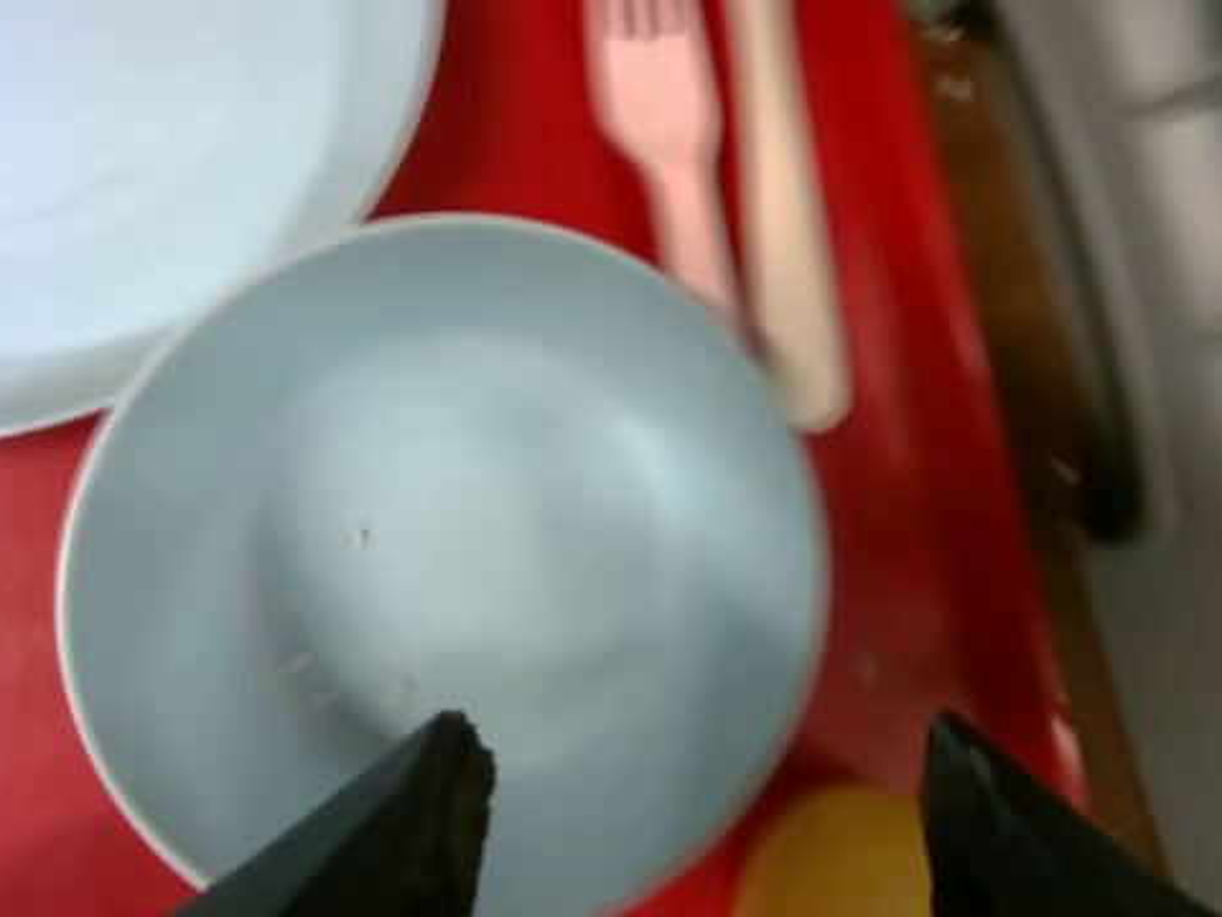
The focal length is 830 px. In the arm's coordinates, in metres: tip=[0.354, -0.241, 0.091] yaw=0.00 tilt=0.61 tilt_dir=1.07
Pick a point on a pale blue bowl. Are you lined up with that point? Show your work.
Pale blue bowl: at (439, 536)
Spot straight below the gripper: (570, 639)
Gap right in the picture ≈ -0.028 m
Gap up in the picture ≈ 0.023 m
Picture right, in the arm's axes = (cos(yaw), sin(yaw)) = (cos(0.00), sin(0.00)) = (1.000, 0.000)
Picture up, in the arm's axes = (-sin(yaw), cos(yaw)) = (0.000, 1.000)
Move = gap right · picture right + gap up · picture up = -0.028 · (1.000, 0.000) + 0.023 · (0.000, 1.000) = (-0.028, 0.023) m
Goal = tip + move = (0.354, -0.241) + (-0.028, 0.023) = (0.326, -0.218) m
Length of the move = √((-0.028)² + 0.023²) = 0.036 m
Lined up (within 0.02 m)? 0.036 ≥ 0.02, so no
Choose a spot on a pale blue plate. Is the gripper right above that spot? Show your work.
Pale blue plate: at (120, 179)
Spot straight below the gripper: (570, 639)
Gap right in the picture ≈ -0.088 m
Gap up in the picture ≈ 0.090 m
Picture right, in the arm's axes = (cos(yaw), sin(yaw)) = (cos(0.00), sin(0.00)) = (1.000, 0.000)
Picture up, in the arm's axes = (-sin(yaw), cos(yaw)) = (0.000, 1.000)
Move = gap right · picture right + gap up · picture up = -0.088 · (1.000, 0.000) + 0.090 · (0.000, 1.000) = (-0.088, 0.090) m
Goal = tip + move = (0.354, -0.241) + (-0.088, 0.090) = (0.266, -0.151) m
Length of the move = √((-0.088)² + 0.090²) = 0.126 m
Lined up (within 0.02 m)? 0.126 ≥ 0.02, so no
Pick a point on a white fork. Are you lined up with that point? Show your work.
White fork: at (668, 154)
Spot straight below the gripper: (570, 639)
Gap right in the picture ≈ 0.019 m
Gap up in the picture ≈ 0.109 m
Picture right, in the arm's axes = (cos(yaw), sin(yaw)) = (cos(0.00), sin(0.00)) = (1.000, 0.000)
Picture up, in the arm's axes = (-sin(yaw), cos(yaw)) = (0.000, 1.000)
Move = gap right · picture right + gap up · picture up = 0.019 · (1.000, 0.000) + 0.109 · (0.000, 1.000) = (0.019, 0.109) m
Goal = tip + move = (0.354, -0.241) + (0.019, 0.109) = (0.373, -0.132) m
Length of the move = √(0.019² + 0.109²) = 0.111 m
Lined up (within 0.02 m)? 0.111 ≥ 0.02, so no
